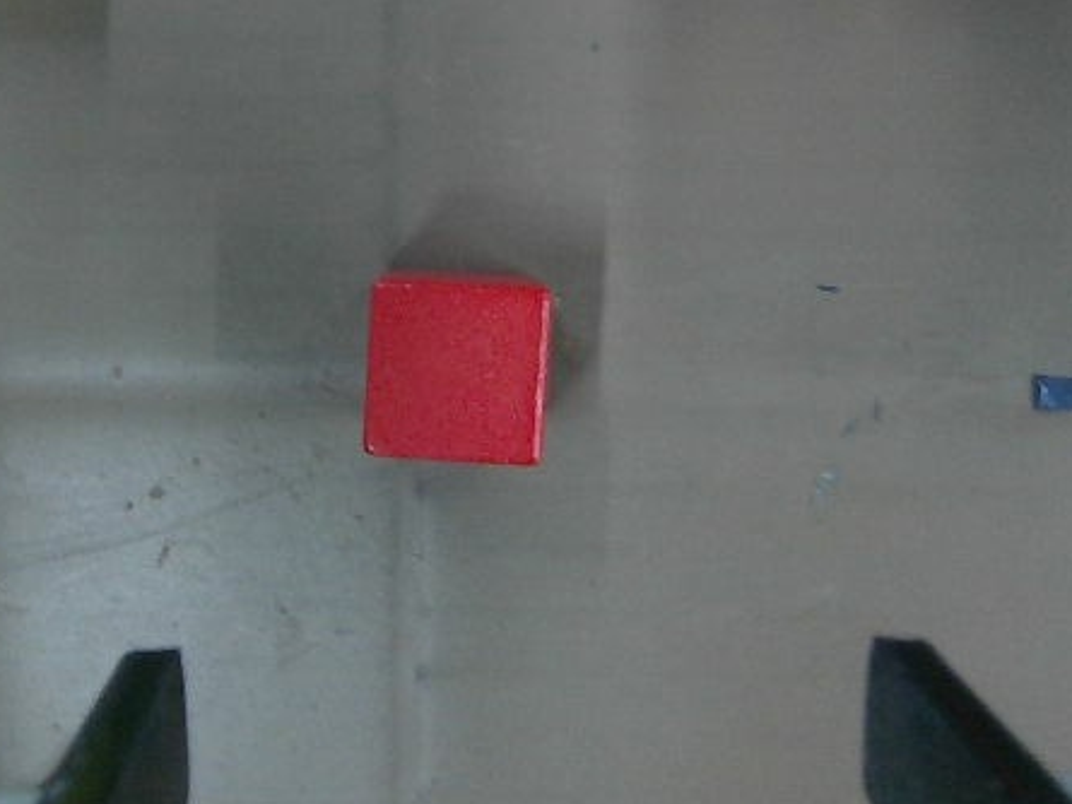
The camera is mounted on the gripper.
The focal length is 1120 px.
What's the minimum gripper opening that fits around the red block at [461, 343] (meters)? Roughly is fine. 0.05 m
